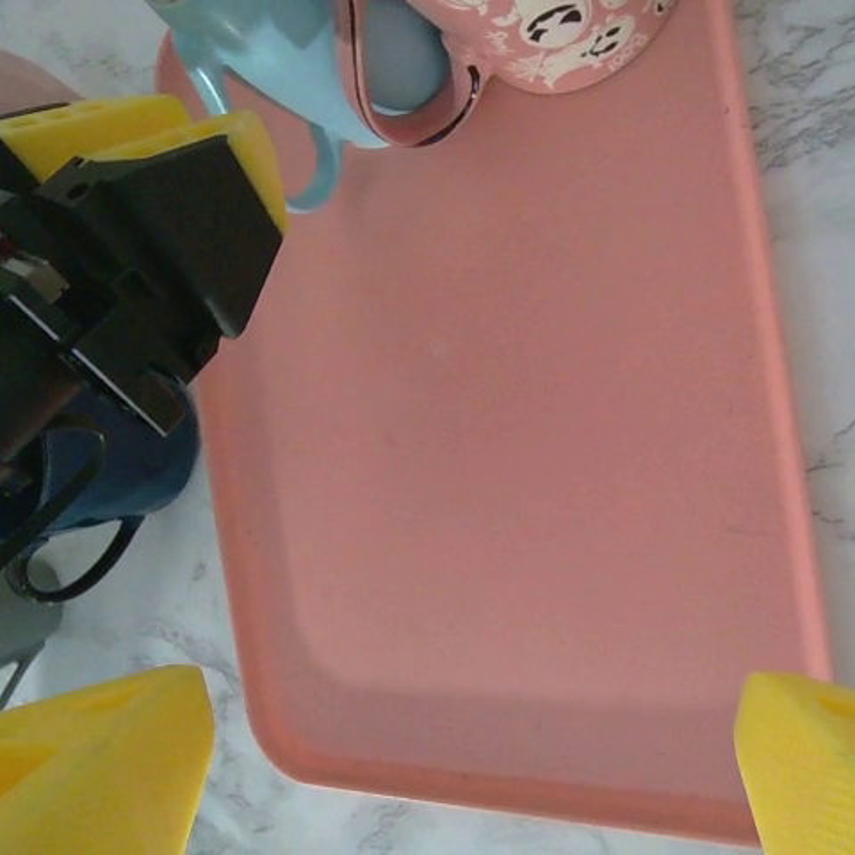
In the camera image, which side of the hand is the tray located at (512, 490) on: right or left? Right.
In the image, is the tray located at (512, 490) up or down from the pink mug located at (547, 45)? Down.
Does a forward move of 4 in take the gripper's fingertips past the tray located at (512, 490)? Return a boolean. False
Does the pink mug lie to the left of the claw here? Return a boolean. False
